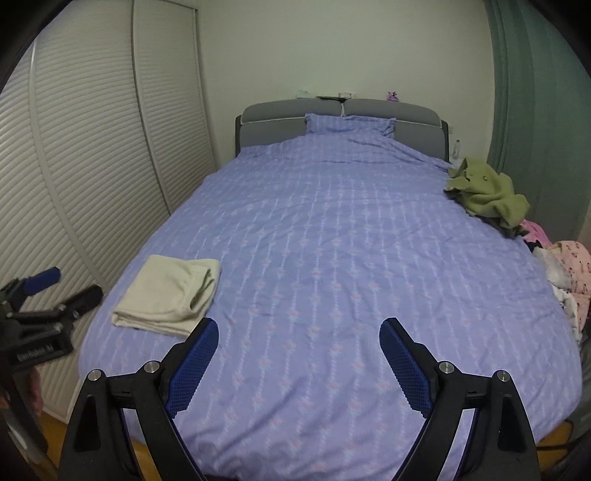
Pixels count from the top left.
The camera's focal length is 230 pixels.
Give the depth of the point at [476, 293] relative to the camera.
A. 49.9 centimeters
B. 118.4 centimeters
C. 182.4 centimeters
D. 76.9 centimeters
A.
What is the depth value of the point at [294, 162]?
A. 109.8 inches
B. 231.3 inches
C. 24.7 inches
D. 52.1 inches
D.
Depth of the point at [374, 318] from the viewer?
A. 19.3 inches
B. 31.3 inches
A.
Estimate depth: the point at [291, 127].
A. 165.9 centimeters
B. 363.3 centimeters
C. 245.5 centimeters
A.
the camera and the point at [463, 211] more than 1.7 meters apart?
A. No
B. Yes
A.
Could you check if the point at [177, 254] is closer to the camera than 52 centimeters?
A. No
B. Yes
A.
